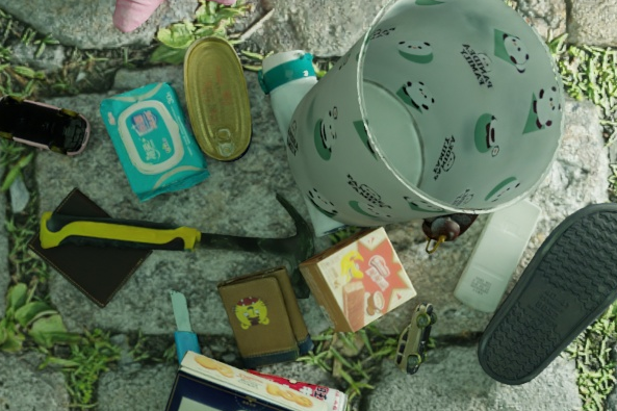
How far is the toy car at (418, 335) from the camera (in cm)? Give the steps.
Opposite edges: (427, 303), (406, 373)
Actual span parallel to the image plane ≈ 9.0 cm
Span in the image = √((427 − 406)² + (373 − 303)²) = 73 px
Focal length ≈ 950 px
Depth = focal length × actual span / span in the image = 950 × 9.0 / 73 = 117.1 cm
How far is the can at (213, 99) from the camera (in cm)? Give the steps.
Opposite edges: (207, 37), (227, 162)
Actual span parallel to the image plane ≈ 15.2 cm
Span in the image = √((227 − 207)² + (162 − 37)²) = 127 px
Depth = focal length × actual span / span in the image = 950 × 15.2 / 127 = 113.7 cm
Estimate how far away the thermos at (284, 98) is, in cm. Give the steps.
Opposite edges: (281, 52), (318, 237)
Actual span parallel to the image plane ≈ 22.7 cm
Span in the image = √((318 − 281)² + (237 − 52)²) = 189 px
Depth = focal length × actual span / span in the image = 950 × 22.7 / 189 = 114.1 cm
